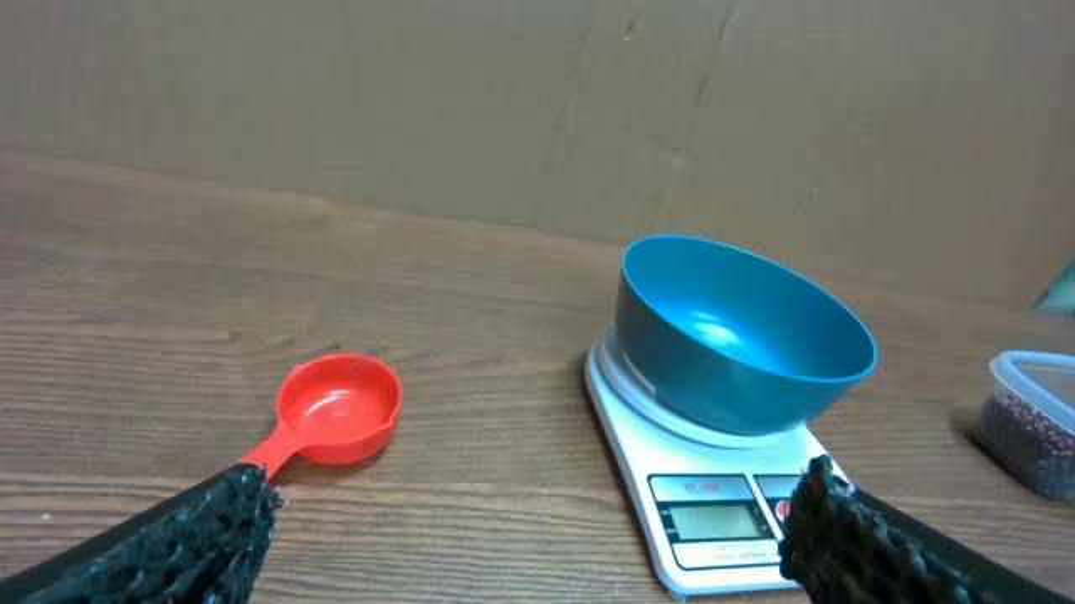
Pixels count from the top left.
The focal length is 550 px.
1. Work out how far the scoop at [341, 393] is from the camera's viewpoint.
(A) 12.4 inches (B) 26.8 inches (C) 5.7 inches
A
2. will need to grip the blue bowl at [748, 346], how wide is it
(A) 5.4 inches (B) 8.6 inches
A
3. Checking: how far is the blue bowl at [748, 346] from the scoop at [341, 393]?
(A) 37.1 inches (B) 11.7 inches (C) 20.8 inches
B
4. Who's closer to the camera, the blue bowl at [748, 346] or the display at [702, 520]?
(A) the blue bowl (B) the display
B
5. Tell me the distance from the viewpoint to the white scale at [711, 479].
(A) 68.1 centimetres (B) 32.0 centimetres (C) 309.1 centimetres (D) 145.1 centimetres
B
